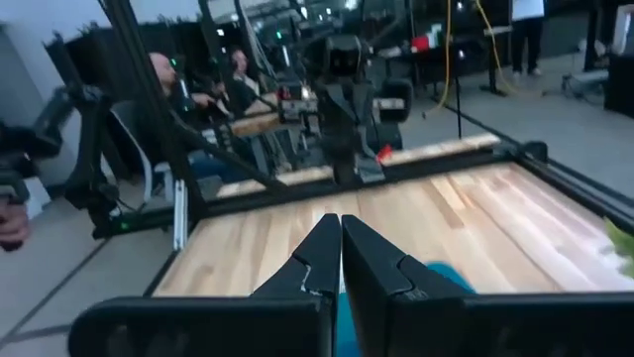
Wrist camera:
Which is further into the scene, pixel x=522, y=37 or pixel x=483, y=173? Pixel x=522, y=37
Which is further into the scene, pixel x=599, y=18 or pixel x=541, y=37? Pixel x=541, y=37
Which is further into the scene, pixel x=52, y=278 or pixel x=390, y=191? Pixel x=52, y=278
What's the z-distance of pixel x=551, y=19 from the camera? 407 centimeters
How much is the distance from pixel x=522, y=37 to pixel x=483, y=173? 454 centimeters
